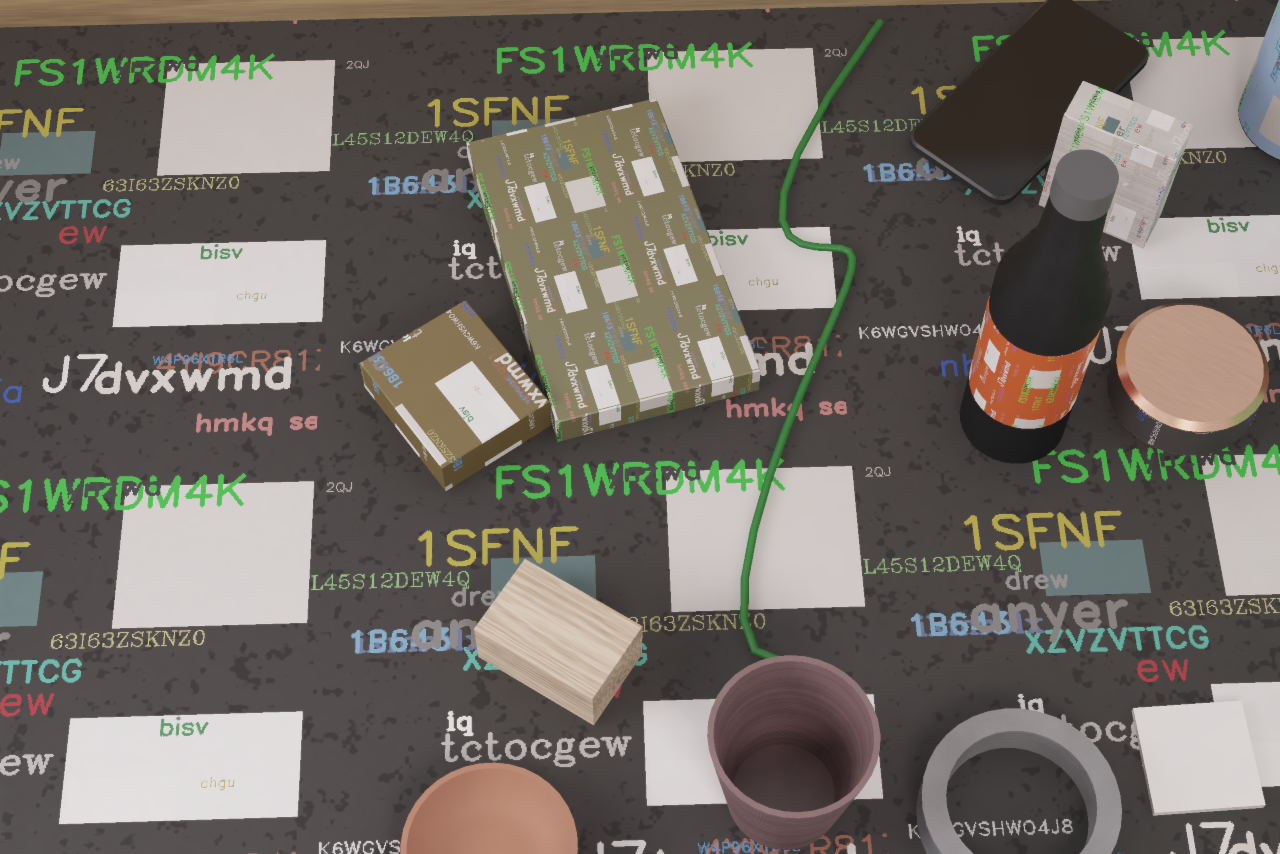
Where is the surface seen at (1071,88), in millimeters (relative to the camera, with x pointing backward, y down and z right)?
(-1312, -210, 268)

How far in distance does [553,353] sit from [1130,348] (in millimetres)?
325

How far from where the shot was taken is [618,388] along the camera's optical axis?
1187 millimetres

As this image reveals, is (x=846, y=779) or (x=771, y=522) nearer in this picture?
(x=846, y=779)

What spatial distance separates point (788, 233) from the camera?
4.139 feet

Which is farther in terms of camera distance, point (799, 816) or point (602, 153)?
point (602, 153)

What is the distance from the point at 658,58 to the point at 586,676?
440mm

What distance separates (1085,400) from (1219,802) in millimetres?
246

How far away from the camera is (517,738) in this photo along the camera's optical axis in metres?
1.11

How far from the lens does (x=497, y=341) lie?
3.924 ft

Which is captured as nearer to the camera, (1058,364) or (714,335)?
(1058,364)

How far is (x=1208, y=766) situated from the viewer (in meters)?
1.09

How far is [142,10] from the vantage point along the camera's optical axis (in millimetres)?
1407

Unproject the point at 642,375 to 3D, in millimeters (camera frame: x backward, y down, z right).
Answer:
(-1191, -29, 1)

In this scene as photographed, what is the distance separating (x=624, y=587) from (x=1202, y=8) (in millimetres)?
552

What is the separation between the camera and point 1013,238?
4.152 ft

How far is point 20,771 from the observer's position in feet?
3.60
